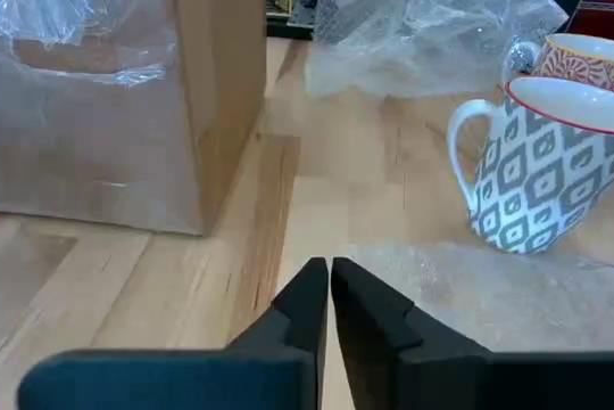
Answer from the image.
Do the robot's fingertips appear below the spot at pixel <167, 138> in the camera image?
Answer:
yes
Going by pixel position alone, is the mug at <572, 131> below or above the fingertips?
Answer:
above
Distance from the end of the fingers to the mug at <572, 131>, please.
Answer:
17.9 centimeters
